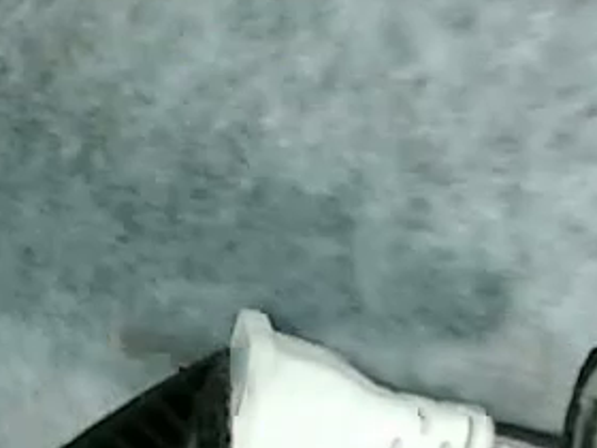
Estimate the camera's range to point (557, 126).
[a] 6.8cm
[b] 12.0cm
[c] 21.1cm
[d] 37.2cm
[b] 12.0cm
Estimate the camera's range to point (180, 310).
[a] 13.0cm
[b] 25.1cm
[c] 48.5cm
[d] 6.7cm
[a] 13.0cm
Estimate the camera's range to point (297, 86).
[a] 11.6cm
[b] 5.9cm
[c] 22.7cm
[a] 11.6cm
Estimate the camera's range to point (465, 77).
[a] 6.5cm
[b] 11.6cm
[b] 11.6cm
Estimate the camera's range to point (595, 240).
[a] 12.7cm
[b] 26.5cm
[a] 12.7cm
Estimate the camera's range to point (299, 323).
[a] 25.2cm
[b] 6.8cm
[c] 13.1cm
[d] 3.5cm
[c] 13.1cm
